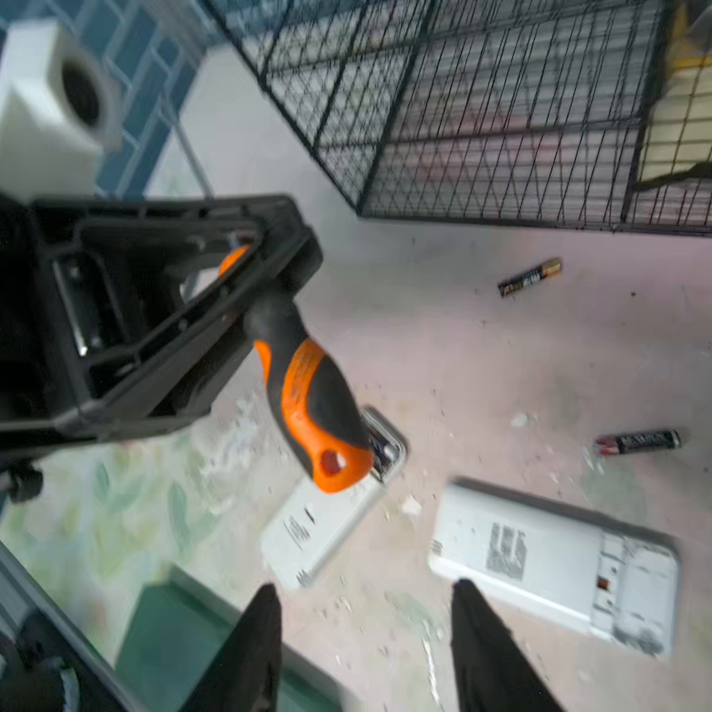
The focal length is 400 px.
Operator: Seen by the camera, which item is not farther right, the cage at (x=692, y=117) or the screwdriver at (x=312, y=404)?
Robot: the screwdriver
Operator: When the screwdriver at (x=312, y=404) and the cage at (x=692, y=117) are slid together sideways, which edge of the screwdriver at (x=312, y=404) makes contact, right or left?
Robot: right
